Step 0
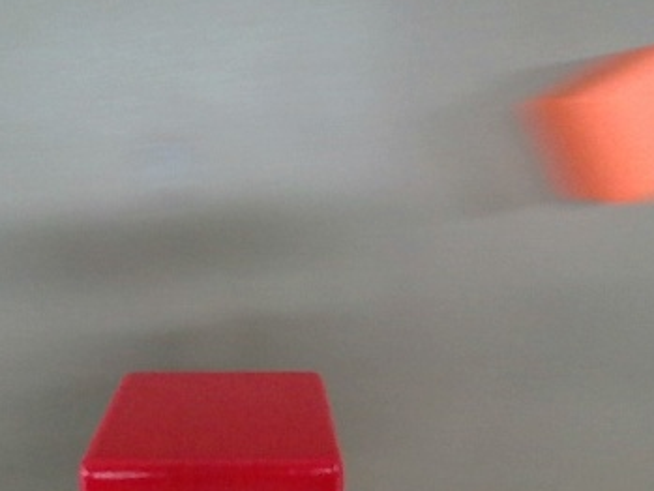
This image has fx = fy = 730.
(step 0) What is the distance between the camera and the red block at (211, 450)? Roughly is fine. 138mm.
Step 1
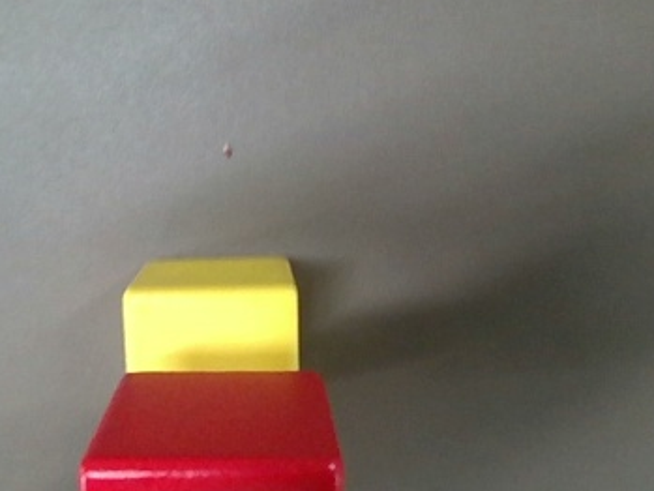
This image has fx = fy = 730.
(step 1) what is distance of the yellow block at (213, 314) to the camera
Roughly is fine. 191mm.
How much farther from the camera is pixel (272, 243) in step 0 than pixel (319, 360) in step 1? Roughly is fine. 63mm.
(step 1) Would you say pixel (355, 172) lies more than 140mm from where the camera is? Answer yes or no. Yes.
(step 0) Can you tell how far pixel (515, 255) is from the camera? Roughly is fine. 334mm.
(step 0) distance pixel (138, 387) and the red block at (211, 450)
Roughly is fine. 40mm.
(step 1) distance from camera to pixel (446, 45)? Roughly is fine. 232mm.
